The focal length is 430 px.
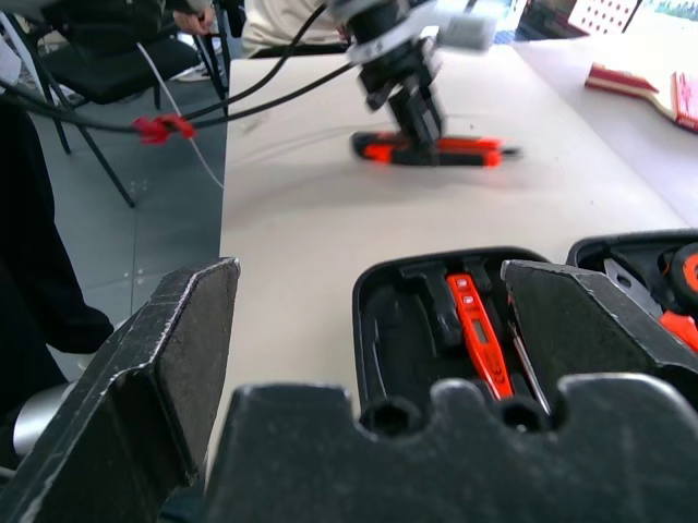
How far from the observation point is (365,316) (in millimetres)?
269

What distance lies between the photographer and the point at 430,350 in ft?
0.859

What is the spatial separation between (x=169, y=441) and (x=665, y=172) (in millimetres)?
434

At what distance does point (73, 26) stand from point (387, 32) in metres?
0.214

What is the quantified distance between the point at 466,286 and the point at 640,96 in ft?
1.178

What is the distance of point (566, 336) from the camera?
7.6cm

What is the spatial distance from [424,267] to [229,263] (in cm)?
20.6

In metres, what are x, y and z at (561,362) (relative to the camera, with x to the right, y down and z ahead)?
(0.039, 0.019, 0.078)

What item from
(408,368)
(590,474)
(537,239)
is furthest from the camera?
(537,239)

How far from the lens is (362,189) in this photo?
14.80 inches

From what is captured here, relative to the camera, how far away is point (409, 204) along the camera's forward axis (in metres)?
0.359

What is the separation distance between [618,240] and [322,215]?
216 millimetres

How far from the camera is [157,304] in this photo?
0.068 metres

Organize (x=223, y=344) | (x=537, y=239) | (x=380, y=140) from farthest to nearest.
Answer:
(x=380, y=140) → (x=537, y=239) → (x=223, y=344)

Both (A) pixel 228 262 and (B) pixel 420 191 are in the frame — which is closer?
(A) pixel 228 262

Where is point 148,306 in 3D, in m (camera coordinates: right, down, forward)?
(-0.031, 0.007, 0.067)

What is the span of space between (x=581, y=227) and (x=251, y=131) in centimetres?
31.7

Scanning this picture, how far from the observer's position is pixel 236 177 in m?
0.398

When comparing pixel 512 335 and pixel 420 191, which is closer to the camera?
pixel 512 335

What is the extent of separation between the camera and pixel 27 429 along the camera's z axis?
336 mm

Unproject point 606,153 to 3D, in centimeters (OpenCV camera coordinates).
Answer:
(23.7, -9.6, 38.5)

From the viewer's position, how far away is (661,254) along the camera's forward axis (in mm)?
287

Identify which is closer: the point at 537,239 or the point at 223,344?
the point at 223,344
